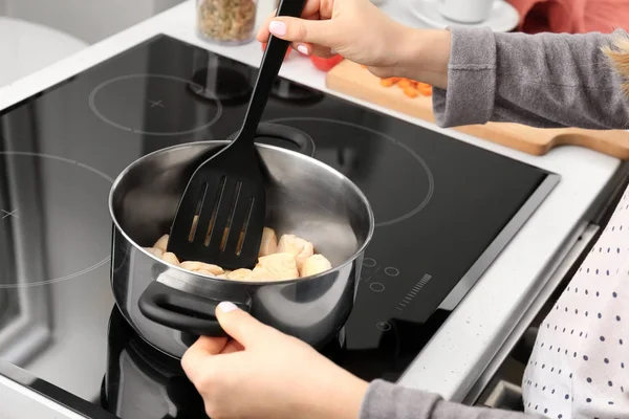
Please tell me whether the spatula slotted head or the point at [110, 91] is farther from the camera.
(a) the spatula slotted head
(b) the point at [110, 91]
-> (b) the point at [110, 91]
What distance is the point at [328, 213] from the camera at?
(a) 29.5 inches
(b) 20.6 inches
(c) 42.3 inches
-> (c) 42.3 inches
Is the meat piece near [280, 265] further away from the camera than the point at [493, 239]?
(a) No
(b) Yes
-> (a) No
Depth reading at the stainless steel saucepan?
(a) 22.4 inches
(b) 14.1 inches
(c) 57.0 inches
(d) 35.7 inches
-> (d) 35.7 inches
